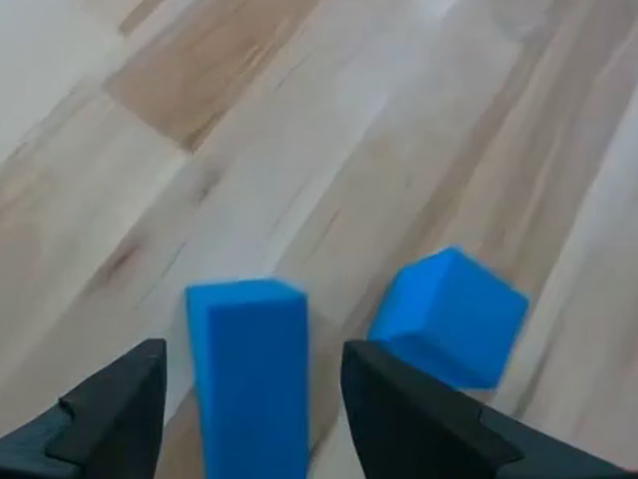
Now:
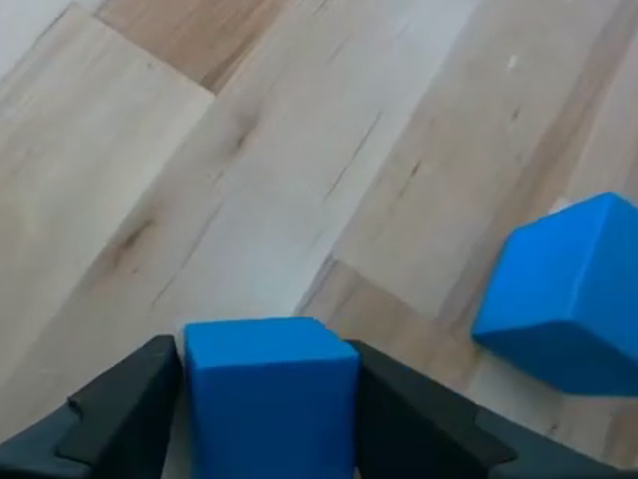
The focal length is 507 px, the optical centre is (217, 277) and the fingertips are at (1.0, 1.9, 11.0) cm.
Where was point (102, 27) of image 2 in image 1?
[108, 97]
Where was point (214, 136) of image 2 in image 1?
[188, 185]
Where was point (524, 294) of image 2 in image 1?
[401, 312]
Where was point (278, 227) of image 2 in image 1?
[232, 253]
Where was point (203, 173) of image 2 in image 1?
[178, 213]
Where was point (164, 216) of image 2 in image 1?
[148, 242]
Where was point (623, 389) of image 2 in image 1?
[450, 381]
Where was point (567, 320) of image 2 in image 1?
[420, 334]
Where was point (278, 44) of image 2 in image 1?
[239, 119]
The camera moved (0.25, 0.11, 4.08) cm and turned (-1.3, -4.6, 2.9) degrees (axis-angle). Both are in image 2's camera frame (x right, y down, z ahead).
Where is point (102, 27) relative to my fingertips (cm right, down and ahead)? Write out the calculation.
Match in image 1: (108, 97)
Lens distortion: small
With the camera's turn undone = (108, 97) rotated by (1.3, 4.6, -2.9) degrees = (140, 91)
Disparity in y = 91 - 27 = 64 px
Pixels from centre = 91 - 277 = -186 px
Depth = (focal length × move down - pixels from centre × move ahead) / disparity = (507 × 0.11 - (-186) × 4.08) / 64 = (55.77 - (-758.88)) / 64 = 814.65 / 64 = 12.7 cm
Right of the camera = (x - centre x) × depth / focal length = (102 - 217) × 12.7 / 507 = -2.9 cm
Down from the camera = (y - centre y) × depth / focal length = (27 - 277) × 12.7 / 507 = -6.3 cm
Offset = (right, down, depth) - fingertips = (-2.9, -6.3, 12.7) - (1.0, 1.9, 11.0) = (-3.9, -8.2, 1.7) cm
Between the fingers? no
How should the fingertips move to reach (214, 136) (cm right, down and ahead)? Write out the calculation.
Match in image 1: (188, 185)
Lens distortion: small
With the camera's turn undone = (188, 185) rotated by (1.3, 4.6, -2.9) degrees = (224, 174)
Disparity in y = 174 - 136 = 38 px
Pixels from centre = 174 - 277 = -103 px
Depth = (focal length × move down - pixels from centre × move ahead) / disparity = (507 × 0.11 - (-103) × 4.08) / 38 = (55.77 - (-420.24)) / 38 = 476.01 / 38 = 12.5 cm
Right of the camera = (x - centre x) × depth / focal length = (214 - 217) × 12.5 / 507 = -0.1 cm
Down from the camera = (y - centre y) × depth / focal length = (136 - 277) × 12.5 / 507 = -3.5 cm
Offset = (right, down, depth) - fingertips = (-0.1, -3.5, 12.5) - (1.0, 1.9, 11.0) = (-1.1, -5.4, 1.5) cm
Between the fingers? no
